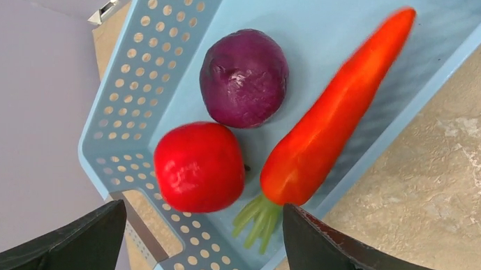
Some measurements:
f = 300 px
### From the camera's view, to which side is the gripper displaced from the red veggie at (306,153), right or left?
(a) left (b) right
a

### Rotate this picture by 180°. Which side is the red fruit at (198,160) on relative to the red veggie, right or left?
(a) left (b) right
b

